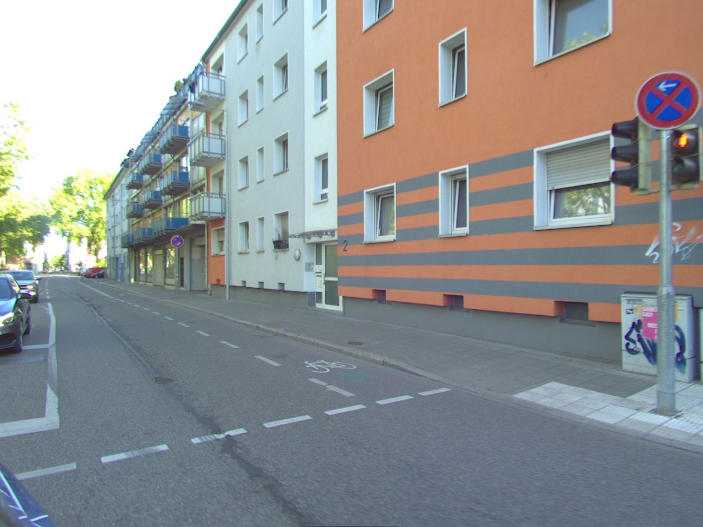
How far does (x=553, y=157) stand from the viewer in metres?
7.59

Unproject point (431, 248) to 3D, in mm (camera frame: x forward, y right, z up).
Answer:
(9582, 1757, 315)

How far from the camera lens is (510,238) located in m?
7.91

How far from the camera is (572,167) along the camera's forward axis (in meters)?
7.30

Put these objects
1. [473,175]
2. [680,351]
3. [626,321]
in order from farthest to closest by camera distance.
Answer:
[473,175] > [626,321] > [680,351]

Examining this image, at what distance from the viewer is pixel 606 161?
6.84 metres

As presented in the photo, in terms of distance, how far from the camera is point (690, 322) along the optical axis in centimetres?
566

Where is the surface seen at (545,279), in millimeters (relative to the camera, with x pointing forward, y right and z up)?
(7374, 3265, -272)

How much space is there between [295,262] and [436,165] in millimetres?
6881

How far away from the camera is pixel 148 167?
33.3 m

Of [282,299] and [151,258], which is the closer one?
[282,299]

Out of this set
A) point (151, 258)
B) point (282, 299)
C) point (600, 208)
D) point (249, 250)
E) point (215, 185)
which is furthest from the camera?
point (151, 258)

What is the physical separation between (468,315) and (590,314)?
7.91ft

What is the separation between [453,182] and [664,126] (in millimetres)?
5049

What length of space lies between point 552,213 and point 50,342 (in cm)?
1058

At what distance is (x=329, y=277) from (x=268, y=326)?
2.94m

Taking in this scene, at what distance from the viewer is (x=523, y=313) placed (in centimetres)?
787

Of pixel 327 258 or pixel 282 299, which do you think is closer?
pixel 327 258

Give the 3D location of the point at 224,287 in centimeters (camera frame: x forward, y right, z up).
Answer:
(2154, -622, -116)

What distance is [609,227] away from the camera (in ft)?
21.4

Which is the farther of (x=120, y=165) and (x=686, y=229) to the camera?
(x=120, y=165)

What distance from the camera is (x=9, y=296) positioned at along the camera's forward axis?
9266 mm

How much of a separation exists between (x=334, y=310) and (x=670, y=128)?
33.6 feet
